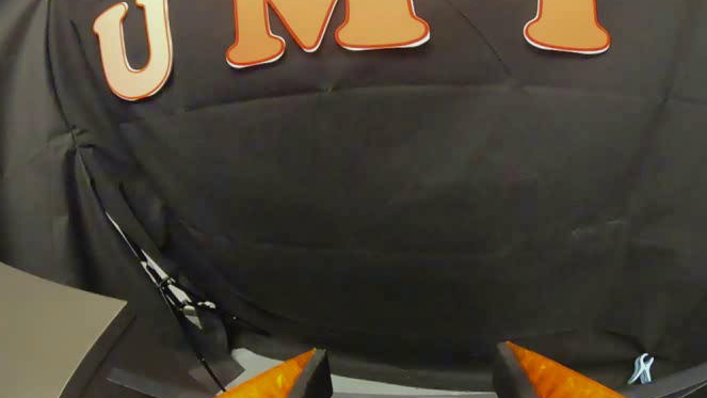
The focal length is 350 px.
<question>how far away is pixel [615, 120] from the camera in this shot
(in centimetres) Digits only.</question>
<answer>49.0</answer>
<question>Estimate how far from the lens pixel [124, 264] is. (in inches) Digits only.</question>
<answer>41.5</answer>
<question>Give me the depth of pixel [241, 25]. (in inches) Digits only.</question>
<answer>22.3</answer>
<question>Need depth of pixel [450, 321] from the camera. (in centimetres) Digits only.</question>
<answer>80.1</answer>
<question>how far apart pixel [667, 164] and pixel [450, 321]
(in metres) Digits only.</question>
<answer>0.665</answer>
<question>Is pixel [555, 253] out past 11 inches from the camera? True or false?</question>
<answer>true</answer>
